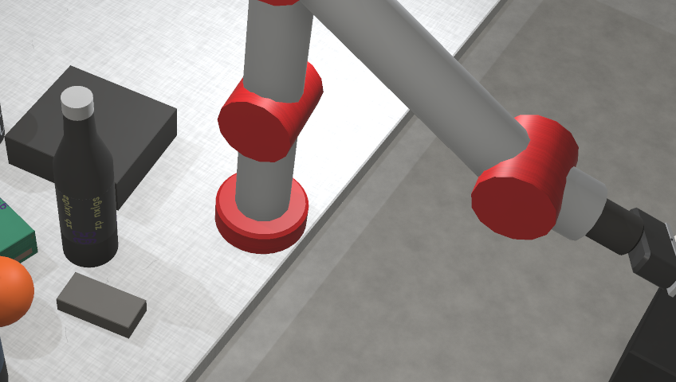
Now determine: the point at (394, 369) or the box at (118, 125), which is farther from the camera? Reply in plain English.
Looking at the point at (394, 369) and the box at (118, 125), the one further back is the point at (394, 369).
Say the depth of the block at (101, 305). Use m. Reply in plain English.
The estimated depth of the block at (101, 305) from the camera is 1.2 meters.
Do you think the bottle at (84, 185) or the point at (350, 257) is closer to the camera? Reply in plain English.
Between the bottle at (84, 185) and the point at (350, 257), the one more in the foreground is the bottle at (84, 185).
